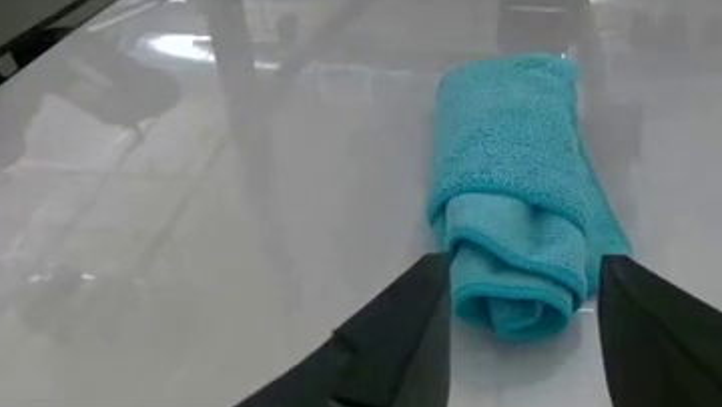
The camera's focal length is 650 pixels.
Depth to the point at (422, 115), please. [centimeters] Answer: 38.6
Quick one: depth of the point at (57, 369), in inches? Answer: 10.6
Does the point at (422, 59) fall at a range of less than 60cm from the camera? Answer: Yes
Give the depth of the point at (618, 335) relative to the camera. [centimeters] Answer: 9.0
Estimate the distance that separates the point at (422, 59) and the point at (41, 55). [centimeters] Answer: 28.2
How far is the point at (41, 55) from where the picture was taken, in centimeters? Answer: 51.1
